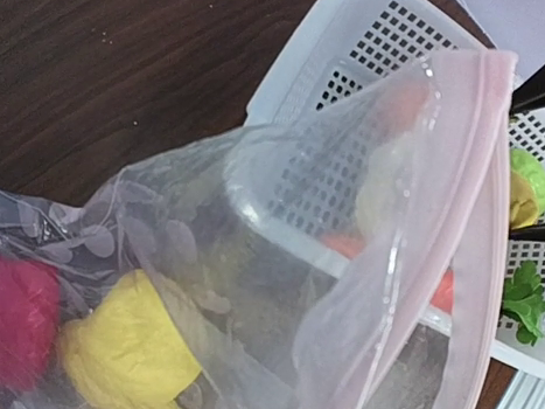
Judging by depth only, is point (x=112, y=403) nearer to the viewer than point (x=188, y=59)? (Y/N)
Y
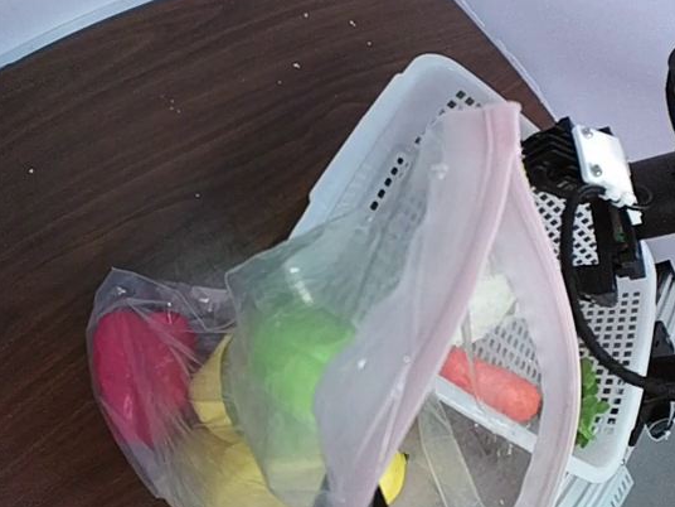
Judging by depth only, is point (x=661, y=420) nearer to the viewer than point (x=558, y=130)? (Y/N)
N
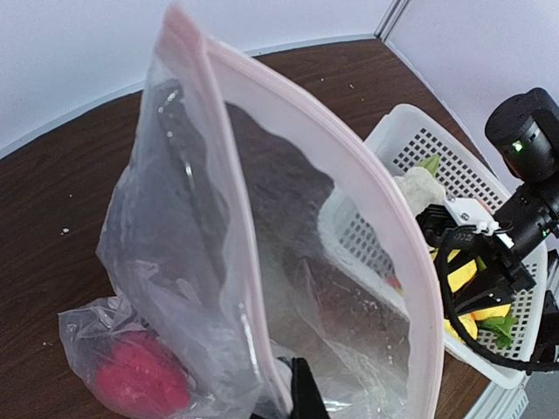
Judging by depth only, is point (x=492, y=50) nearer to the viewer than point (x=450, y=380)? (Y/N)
N
